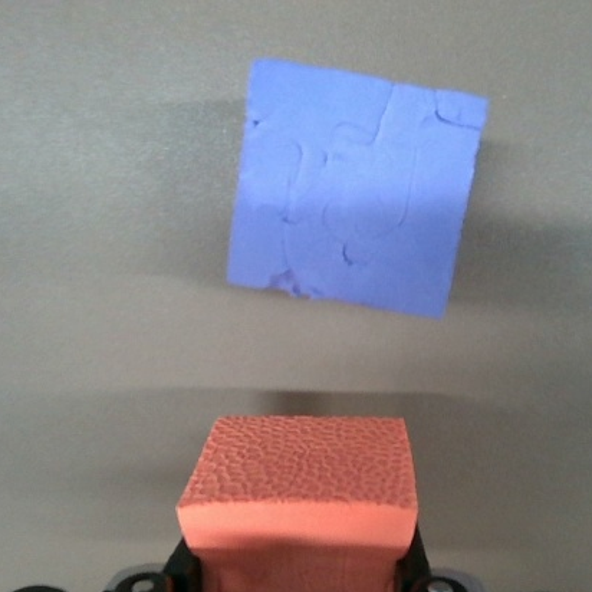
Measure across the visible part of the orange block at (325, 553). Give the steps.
Physical span ≈ 5.1 cm
Edge pixels: (194, 553), (404, 553)
Apparent span = 404 - 194 = 210 px
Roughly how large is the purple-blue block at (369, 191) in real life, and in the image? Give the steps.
Physical span ≈ 6.0 cm
Edge pixels: (240, 169), (465, 209)
Apparent span = √((465 - 240)² + (209 - 169)²) = 229 px
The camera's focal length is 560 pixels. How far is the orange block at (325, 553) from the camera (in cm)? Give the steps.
Depth = focal length × physical span / apparent span = 560 × 5.1 / 210 = 13.6 cm
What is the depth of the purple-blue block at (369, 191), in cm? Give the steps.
Depth = focal length × physical span / apparent span = 560 × 6.0 / 229 = 14.7 cm
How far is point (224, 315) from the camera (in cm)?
21.4
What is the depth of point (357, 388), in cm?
22.3
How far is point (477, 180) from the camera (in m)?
0.204
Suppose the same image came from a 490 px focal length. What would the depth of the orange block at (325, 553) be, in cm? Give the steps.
Depth = focal length × physical span / apparent span = 490 × 5.1 / 210 = 11.9 cm
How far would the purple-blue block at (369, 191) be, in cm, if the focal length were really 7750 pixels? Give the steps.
Depth = focal length × physical span / apparent span = 7750 × 6.0 / 229 = 203.1 cm
